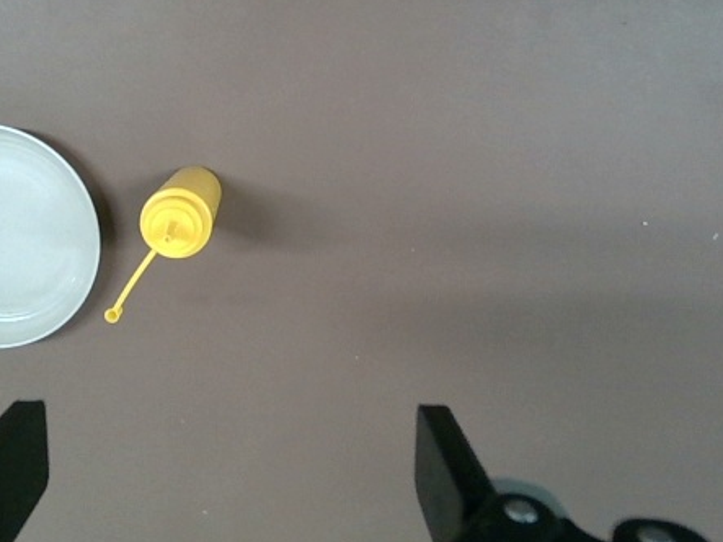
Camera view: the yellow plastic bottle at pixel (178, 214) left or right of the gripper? left
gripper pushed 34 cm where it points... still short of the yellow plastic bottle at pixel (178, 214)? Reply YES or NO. NO
